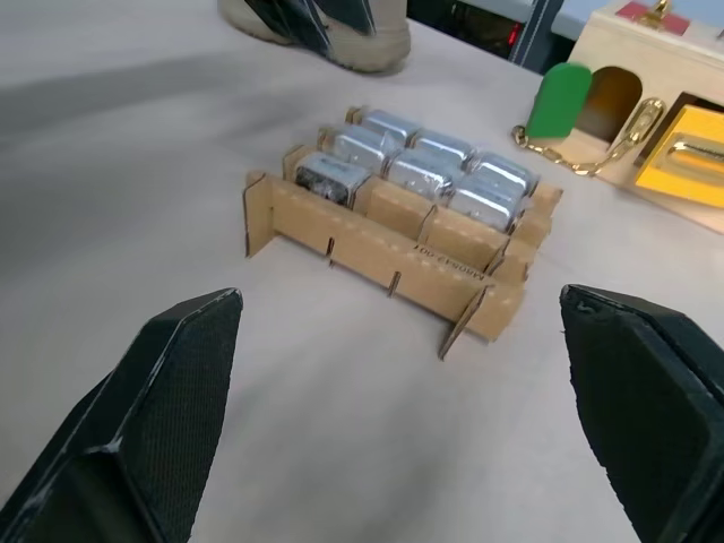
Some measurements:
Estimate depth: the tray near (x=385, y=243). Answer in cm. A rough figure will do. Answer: 26 cm
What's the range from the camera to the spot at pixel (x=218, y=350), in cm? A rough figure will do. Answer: 9 cm
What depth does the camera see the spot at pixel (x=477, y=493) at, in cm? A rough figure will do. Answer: 20 cm
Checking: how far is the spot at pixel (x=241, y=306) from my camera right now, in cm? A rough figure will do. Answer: 10 cm
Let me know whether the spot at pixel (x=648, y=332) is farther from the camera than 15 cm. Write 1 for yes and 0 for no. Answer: 0
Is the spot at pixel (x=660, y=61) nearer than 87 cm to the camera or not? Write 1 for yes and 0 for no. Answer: 1
